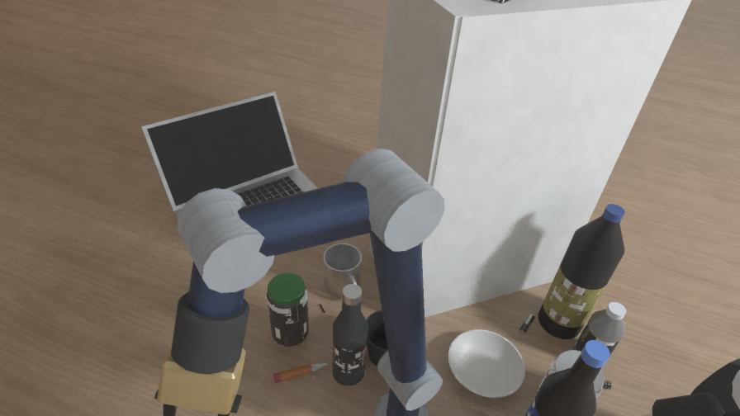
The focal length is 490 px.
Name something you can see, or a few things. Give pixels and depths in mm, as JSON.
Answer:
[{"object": "bottle", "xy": [349, 338], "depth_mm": 803}, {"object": "mug", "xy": [341, 261], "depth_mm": 1086}, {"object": "jar", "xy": [288, 309], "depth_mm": 870}]

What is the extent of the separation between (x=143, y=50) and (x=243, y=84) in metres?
0.493

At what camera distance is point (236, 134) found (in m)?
1.271

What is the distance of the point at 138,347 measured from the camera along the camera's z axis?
931 millimetres

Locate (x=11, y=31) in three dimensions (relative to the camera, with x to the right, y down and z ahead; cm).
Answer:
(-144.5, -71.0, 198.0)

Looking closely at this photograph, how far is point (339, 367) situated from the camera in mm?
865

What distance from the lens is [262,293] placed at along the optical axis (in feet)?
3.429

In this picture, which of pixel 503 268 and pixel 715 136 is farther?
pixel 715 136

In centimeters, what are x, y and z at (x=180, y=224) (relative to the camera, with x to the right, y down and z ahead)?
(-18.0, 1.5, 46.6)

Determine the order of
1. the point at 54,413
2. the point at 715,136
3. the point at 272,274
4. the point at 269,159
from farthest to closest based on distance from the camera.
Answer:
the point at 715,136 → the point at 269,159 → the point at 272,274 → the point at 54,413

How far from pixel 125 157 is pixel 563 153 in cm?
115.5

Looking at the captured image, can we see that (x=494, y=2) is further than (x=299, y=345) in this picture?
No

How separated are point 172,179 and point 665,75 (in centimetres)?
192.7

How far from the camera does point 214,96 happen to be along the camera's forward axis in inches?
65.75

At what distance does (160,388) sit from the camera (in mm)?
491

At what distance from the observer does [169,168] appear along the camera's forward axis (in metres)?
1.193

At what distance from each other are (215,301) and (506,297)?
2.503ft

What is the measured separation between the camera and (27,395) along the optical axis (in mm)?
849
